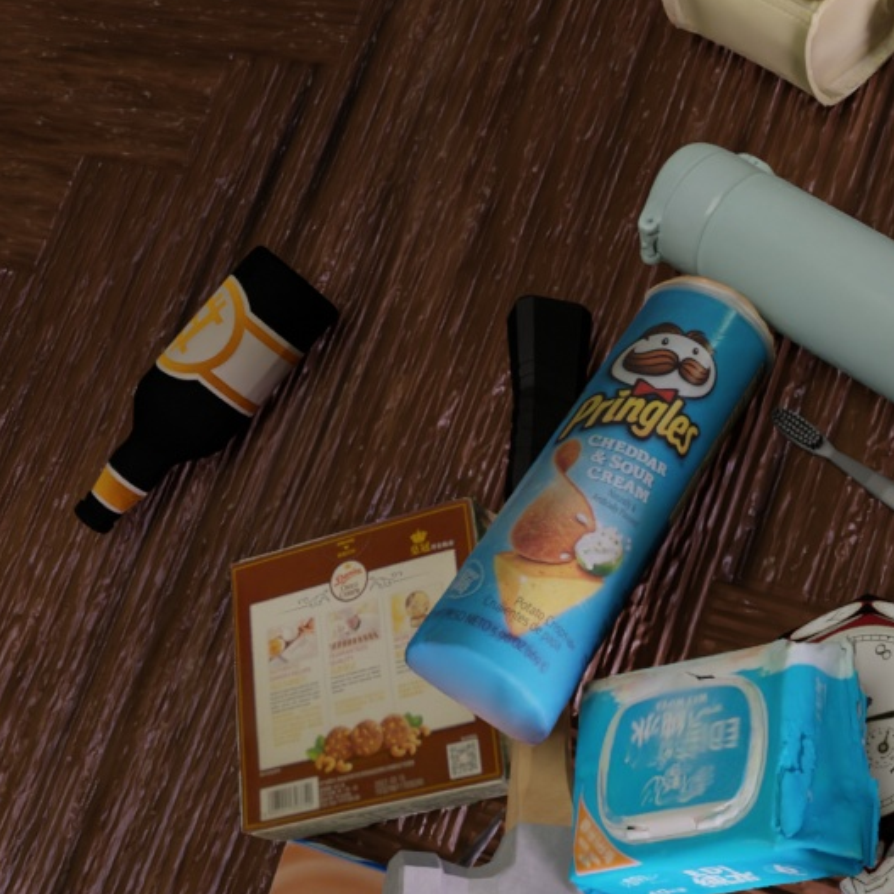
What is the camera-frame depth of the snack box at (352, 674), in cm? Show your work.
Opposite edges: (369, 524), (369, 823)
Actual size across the line of sight: about 15.1 cm
Apparent size = 823 - 524 = 299 px
Focal length: about 1560 px
Depth = focal length * actual size / apparent size = 1560 * 15.1 / 299 = 78.8 cm
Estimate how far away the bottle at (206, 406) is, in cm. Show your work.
Opposite edges: (301, 274), (89, 528)
Actual size across the line of sight: about 18.5 cm
Apparent size = sqrt((301 - 89)^2 + (528 - 274)^2) = 331 px
Depth = focal length * actual size / apparent size = 1560 * 18.5 / 331 = 87.2 cm
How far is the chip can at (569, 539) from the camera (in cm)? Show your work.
Opposite edges: (740, 297), (465, 708)
Actual size across the line of sight: about 22.4 cm
Apparent size = sqrt((740 - 465)^2 + (708 - 297)^2) = 495 px
Depth = focal length * actual size / apparent size = 1560 * 22.4 / 495 = 70.6 cm
